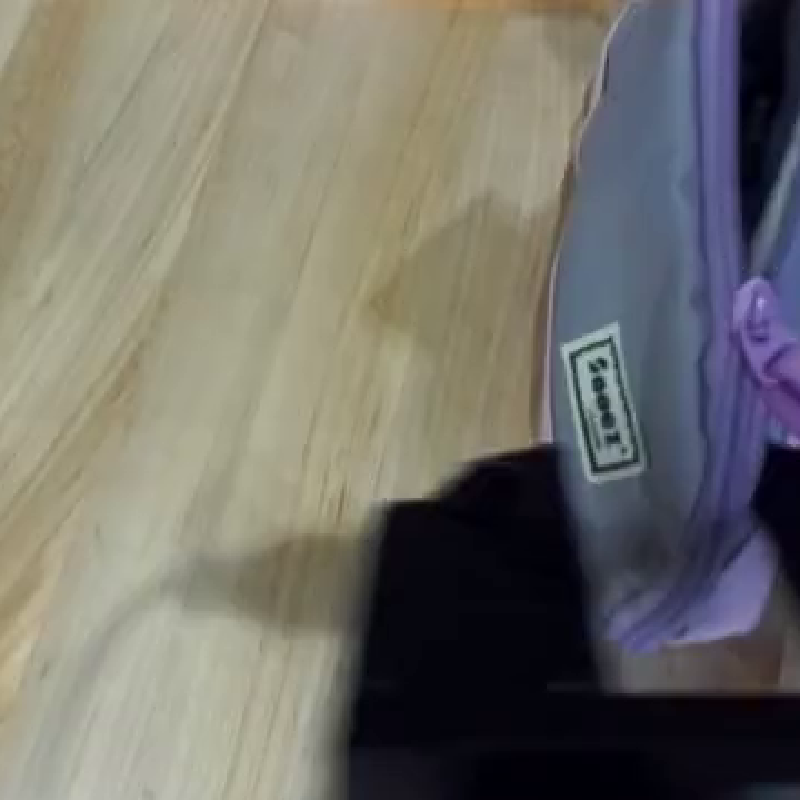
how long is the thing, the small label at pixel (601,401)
4.0 centimeters
